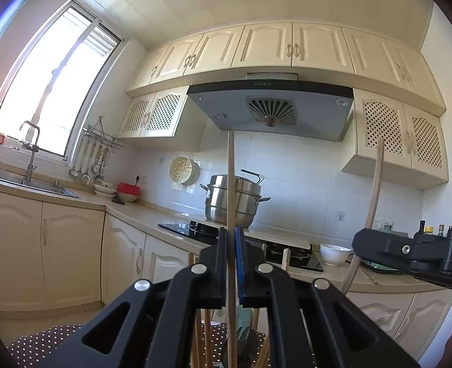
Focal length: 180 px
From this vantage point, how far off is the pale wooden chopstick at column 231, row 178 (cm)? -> 15.0
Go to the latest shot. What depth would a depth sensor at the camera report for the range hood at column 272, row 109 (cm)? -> 95.8
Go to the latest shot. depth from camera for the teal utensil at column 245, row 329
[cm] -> 11.6
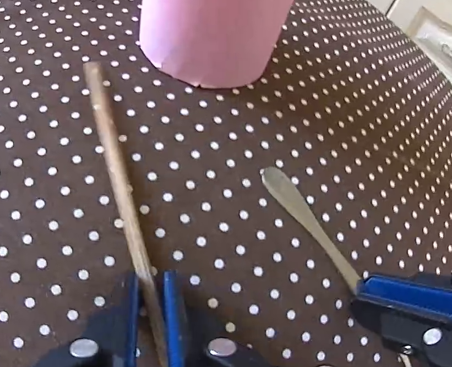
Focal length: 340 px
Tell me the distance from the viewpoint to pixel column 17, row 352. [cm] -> 9.1
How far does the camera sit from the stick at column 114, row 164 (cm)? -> 13.3
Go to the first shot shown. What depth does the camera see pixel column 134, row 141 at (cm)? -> 145.7
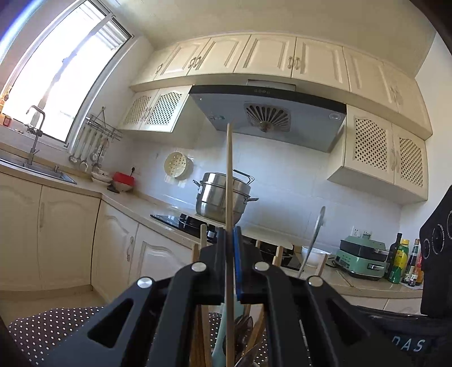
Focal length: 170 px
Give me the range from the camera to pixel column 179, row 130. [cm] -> 116.9
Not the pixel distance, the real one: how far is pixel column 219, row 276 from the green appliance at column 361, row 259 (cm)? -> 82.3
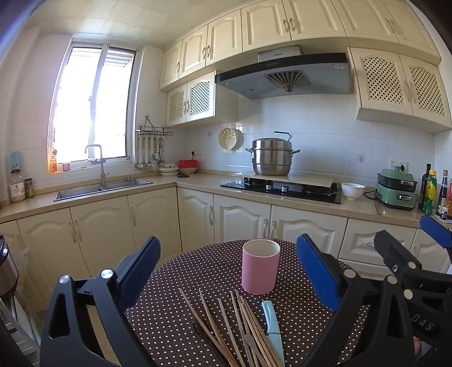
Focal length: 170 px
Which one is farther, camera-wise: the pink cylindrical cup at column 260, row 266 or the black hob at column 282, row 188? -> black hob
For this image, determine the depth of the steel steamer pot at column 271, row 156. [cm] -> 104.9
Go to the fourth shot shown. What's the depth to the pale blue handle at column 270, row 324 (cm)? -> 23.6
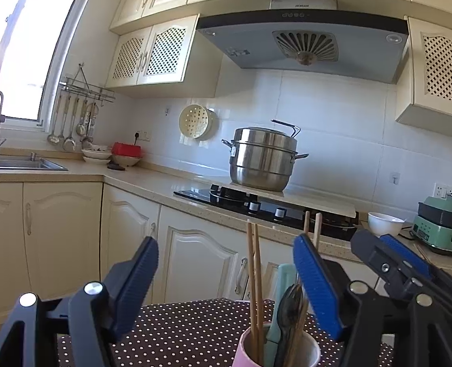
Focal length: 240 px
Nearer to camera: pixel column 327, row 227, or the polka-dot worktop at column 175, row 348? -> polka-dot worktop at column 175, row 348
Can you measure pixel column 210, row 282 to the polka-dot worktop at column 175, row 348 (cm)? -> 55.6
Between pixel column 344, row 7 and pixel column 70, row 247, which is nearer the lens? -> pixel column 344, row 7
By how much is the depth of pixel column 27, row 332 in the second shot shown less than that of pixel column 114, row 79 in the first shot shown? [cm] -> 114.6
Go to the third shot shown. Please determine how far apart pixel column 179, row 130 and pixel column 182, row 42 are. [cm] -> 101.4
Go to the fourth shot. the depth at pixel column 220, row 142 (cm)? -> 166.5
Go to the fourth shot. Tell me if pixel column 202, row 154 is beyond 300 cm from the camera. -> no
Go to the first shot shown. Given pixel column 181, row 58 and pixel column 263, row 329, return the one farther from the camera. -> pixel column 181, row 58
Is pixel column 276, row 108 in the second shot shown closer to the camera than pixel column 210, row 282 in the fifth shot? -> yes
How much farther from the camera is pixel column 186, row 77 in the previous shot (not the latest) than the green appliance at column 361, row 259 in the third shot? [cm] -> 78.5
